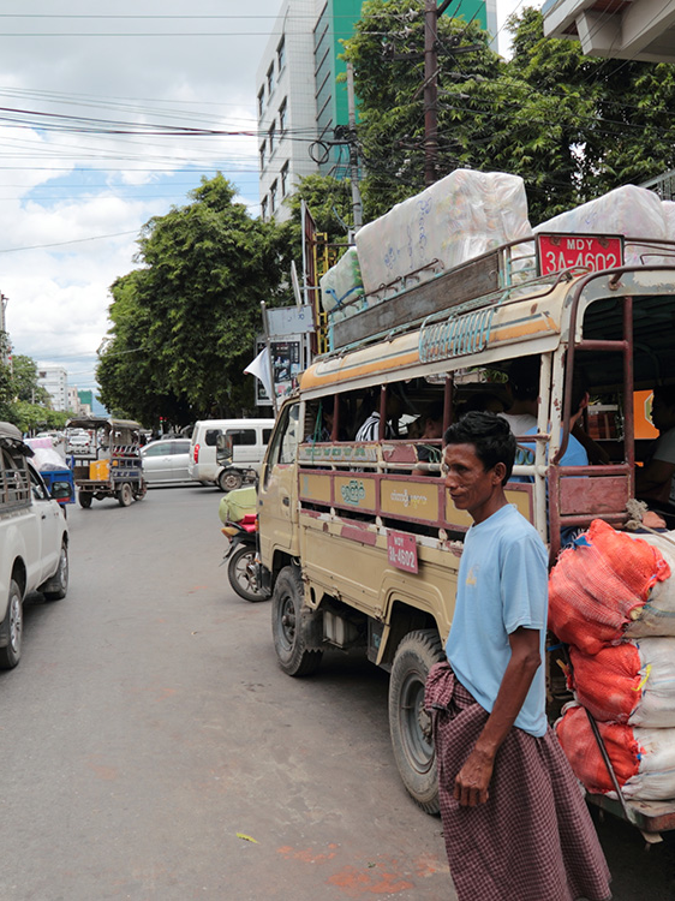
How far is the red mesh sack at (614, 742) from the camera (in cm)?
282.0
